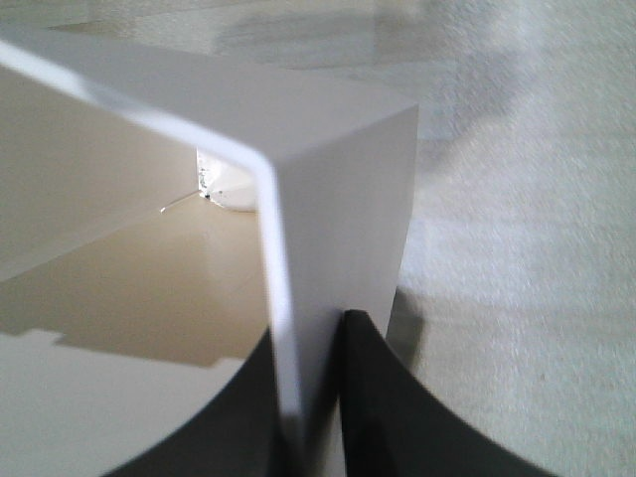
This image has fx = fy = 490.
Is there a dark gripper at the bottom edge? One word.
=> Yes
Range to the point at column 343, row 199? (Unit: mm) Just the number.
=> 104
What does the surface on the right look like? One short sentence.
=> It is greyish with fine, light streaks and specks.
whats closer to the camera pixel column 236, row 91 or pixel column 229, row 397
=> pixel column 229, row 397
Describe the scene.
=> A pale, open box-like container with a beige interior fills the left and centre of the view, with a small white object visible inside it. Blurry black gripper tips are at the bottom, against the container's edge. A greyish, streaked surface lies behind and to the right.
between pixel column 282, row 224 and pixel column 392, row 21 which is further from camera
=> pixel column 392, row 21
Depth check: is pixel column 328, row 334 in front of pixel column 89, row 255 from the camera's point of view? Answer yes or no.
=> Yes
